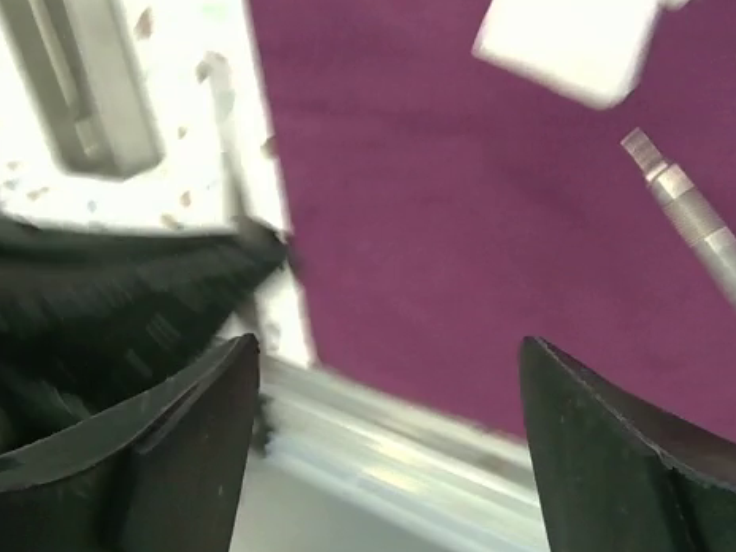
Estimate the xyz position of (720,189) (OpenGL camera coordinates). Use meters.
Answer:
(0.142, 0.035, -0.244)

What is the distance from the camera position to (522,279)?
31.9cm

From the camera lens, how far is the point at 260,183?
399mm

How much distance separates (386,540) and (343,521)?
1.77 inches

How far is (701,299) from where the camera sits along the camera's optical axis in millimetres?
270

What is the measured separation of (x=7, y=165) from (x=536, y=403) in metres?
0.594

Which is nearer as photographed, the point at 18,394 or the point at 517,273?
the point at 18,394

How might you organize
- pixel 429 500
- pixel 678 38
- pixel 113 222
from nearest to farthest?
pixel 678 38 < pixel 429 500 < pixel 113 222

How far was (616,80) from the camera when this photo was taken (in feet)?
0.811

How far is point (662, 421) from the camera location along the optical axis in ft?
0.300

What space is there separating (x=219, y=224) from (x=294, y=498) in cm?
27.7

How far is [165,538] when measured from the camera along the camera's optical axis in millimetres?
91

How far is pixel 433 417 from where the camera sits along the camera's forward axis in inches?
16.30

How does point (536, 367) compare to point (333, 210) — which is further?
point (333, 210)

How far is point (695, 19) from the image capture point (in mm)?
222

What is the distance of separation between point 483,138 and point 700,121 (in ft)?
0.310

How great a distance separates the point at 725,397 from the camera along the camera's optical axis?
285 mm

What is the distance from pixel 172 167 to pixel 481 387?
0.854 ft

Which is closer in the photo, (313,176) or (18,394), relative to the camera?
(18,394)

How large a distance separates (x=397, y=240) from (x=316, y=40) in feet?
0.376

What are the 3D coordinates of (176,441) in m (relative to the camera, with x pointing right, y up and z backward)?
(-0.029, -0.025, -0.095)

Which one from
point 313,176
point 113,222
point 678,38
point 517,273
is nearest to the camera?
point 678,38

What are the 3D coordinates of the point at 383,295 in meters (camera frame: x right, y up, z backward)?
(0.009, -0.012, -0.383)
